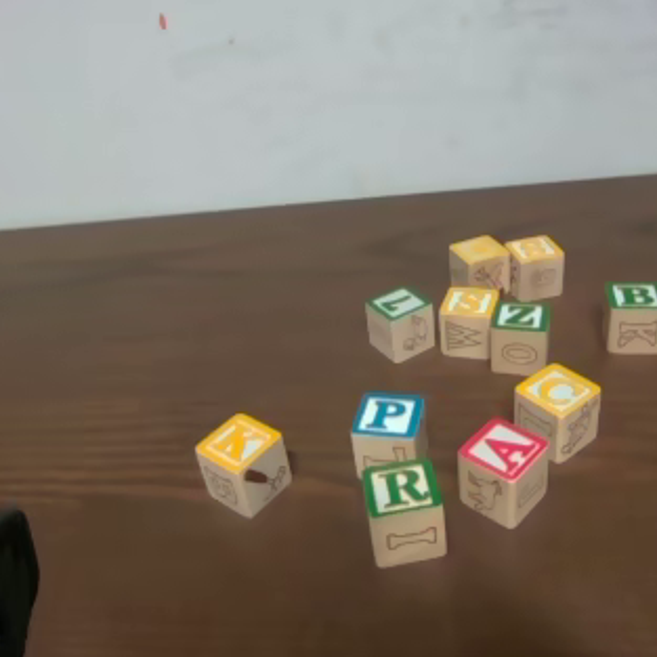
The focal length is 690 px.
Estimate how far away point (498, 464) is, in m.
0.285
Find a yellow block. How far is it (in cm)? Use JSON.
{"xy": [242, 439], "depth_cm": 31.4}
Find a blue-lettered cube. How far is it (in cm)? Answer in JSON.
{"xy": [391, 412], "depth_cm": 31.9}
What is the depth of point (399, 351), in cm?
39.8
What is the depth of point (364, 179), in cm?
61.3
